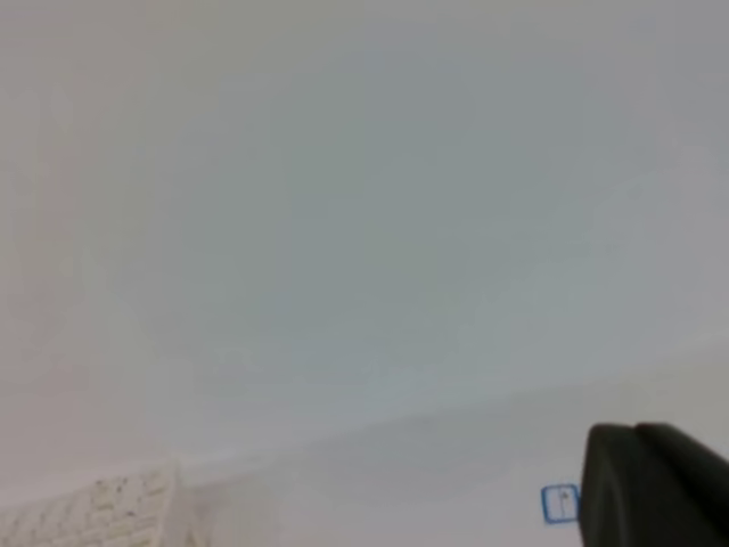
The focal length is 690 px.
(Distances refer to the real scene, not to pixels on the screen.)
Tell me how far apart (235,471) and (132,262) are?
0.688 ft

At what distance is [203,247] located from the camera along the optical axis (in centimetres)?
57.6

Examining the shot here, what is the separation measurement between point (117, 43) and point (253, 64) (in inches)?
3.77

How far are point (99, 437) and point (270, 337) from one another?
193 millimetres

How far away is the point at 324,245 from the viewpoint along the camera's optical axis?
0.578 m

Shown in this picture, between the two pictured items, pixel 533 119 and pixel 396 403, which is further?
pixel 396 403

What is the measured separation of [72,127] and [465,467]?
1.330ft

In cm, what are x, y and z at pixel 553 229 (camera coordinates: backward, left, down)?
(-58.0, -16.7, -5.3)

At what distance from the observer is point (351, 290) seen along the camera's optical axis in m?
0.598

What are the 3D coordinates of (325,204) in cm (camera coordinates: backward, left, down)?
(-56.1, 2.2, -7.2)

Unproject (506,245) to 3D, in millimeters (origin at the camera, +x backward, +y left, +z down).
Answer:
(-585, -130, -41)

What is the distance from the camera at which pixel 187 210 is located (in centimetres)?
56.0

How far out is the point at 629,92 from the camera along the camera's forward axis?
0.523 m

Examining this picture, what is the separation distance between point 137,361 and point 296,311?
151 mm

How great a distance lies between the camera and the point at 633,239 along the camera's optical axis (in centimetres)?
58.5

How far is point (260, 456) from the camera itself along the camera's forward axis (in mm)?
645

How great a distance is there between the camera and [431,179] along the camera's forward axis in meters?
0.555

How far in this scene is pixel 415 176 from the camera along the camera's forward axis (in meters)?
0.553

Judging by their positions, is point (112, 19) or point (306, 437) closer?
point (112, 19)

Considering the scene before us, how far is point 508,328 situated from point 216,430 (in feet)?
0.936
